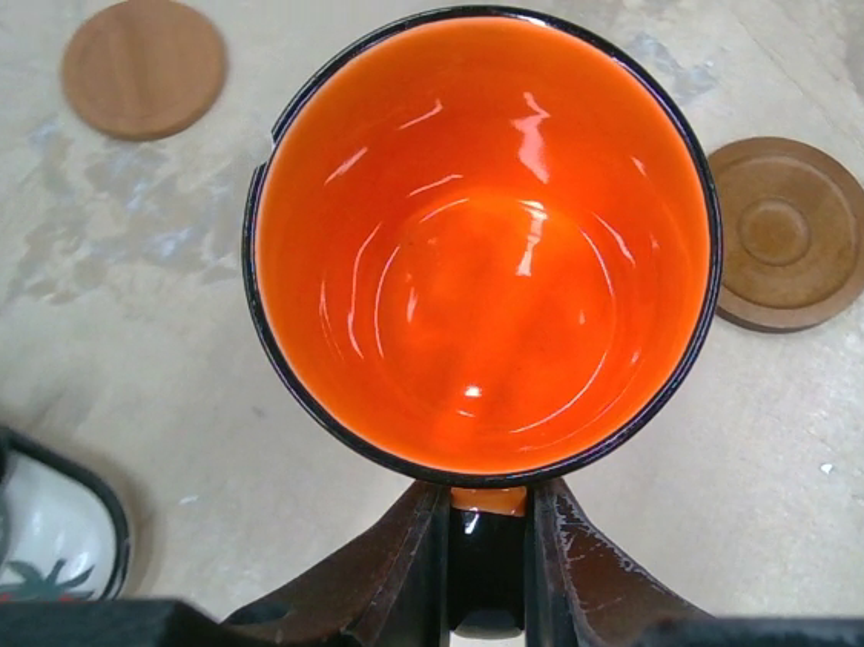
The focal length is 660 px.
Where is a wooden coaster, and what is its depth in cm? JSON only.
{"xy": [801, 241], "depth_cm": 35.2}
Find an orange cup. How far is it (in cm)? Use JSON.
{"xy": [484, 230], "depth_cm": 14.7}
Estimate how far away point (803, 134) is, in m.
0.37
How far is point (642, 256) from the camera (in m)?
0.14
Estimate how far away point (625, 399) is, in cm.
12.4
